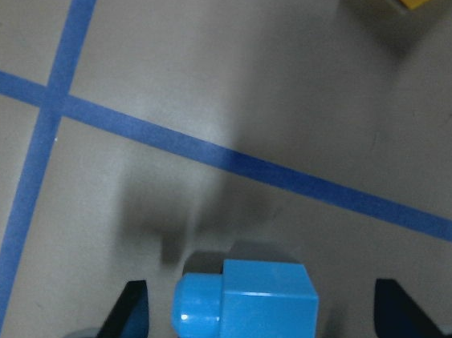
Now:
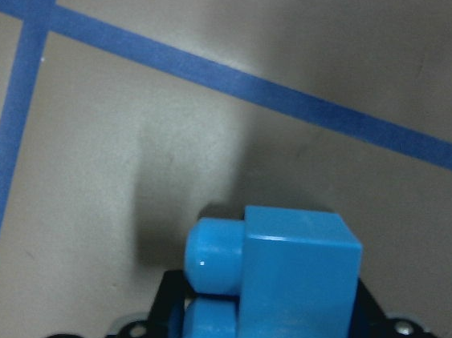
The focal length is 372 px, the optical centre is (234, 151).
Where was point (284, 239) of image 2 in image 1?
[255, 293]
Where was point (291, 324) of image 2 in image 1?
out of view
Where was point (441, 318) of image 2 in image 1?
out of view
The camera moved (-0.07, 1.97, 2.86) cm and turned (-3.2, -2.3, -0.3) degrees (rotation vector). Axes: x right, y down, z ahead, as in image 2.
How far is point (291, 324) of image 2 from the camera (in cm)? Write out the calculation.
Match in image 1: out of view, so can't triangulate
Depth: about 11.9 cm
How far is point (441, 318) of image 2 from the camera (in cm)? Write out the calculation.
Match in image 1: out of view, so can't triangulate
Depth: about 15.4 cm
